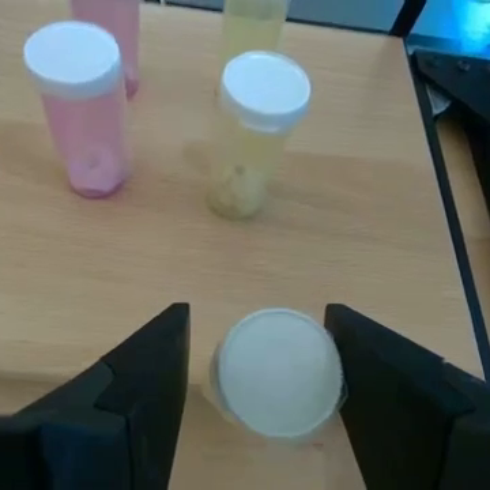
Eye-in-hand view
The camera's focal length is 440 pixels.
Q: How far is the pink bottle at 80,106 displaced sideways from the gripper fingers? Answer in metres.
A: 0.052 m to the left
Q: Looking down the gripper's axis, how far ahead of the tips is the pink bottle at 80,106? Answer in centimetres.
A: 3.9 cm
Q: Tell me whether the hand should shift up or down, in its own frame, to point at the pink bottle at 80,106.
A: up
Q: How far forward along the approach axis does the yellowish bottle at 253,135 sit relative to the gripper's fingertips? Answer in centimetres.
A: 3.8 cm
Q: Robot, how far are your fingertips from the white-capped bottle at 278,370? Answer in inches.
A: 0.7 in
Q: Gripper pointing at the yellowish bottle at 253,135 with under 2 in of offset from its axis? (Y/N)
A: Y
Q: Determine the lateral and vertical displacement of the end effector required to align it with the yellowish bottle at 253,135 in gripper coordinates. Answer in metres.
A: 0.002 m to the left; 0.039 m up
